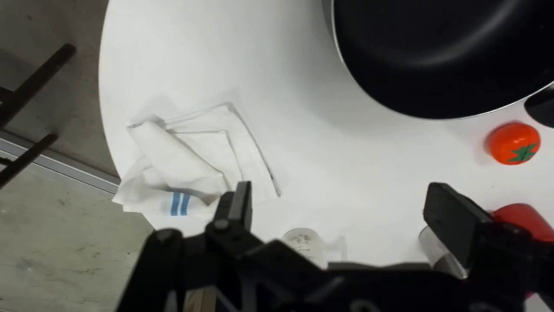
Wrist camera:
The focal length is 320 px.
> Q: distance between the spot at (294, 266) and the black pot at (432, 73)? Tell me briefly.
Estimated: 35.6 centimetres.
> Need to know the nearer one: the spot at (71, 139) or the black pot at (432, 73). Tell me briefly.
The black pot at (432, 73).
> Give me the direct distance from the spot at (411, 66) to the spot at (335, 136). Tell me briefly.
Roughly 13.6 centimetres in a straight line.
> Camera-wise, the toy tomato at (515, 143) or the spot at (530, 77), which is closer? Tell me briefly.
It looks like the spot at (530, 77) is nearer.
> Tell me whether the spot at (335, 136) is closer to the camera than the spot at (162, 75).
no
> For the spot at (58, 234) and the spot at (411, 66), which is farther from the camera? Tell me briefly.
the spot at (58, 234)
> The toy tomato at (515, 143) and the spot at (162, 75): distance? Tell me briefly.
It's about 46.8 centimetres.
> Estimate, in the real 3D scene, the distance from the spot at (71, 139) to the spot at (530, 77). Tell me briefly.
Somewhere around 159.1 centimetres.
